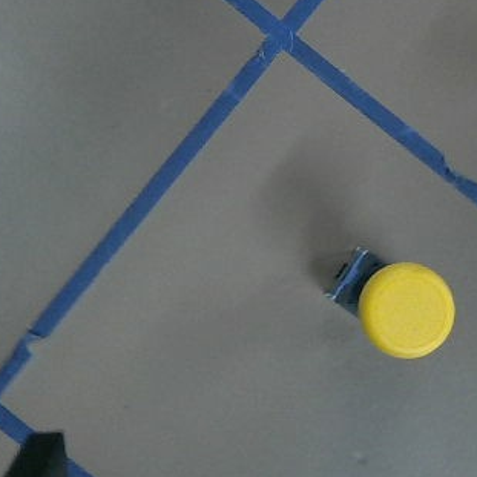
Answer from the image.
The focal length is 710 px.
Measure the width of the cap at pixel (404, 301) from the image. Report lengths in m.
Around 0.039 m, I'd say.
